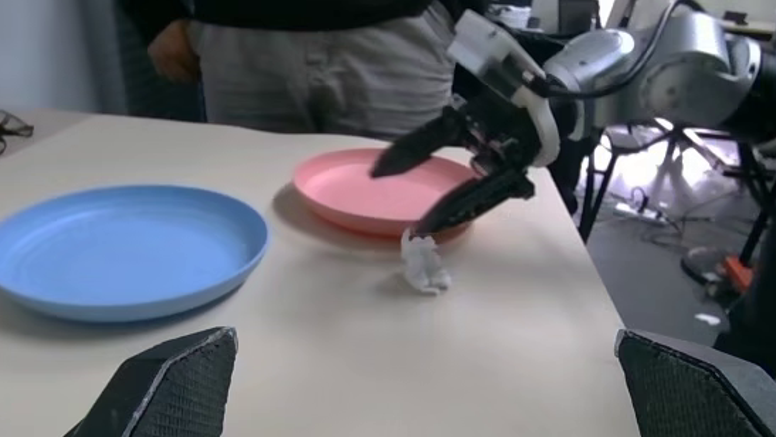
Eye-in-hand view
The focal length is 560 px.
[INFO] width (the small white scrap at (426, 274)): 2.9 cm
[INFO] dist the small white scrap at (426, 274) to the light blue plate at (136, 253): 21.8 cm
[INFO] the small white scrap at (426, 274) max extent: 5.2 cm
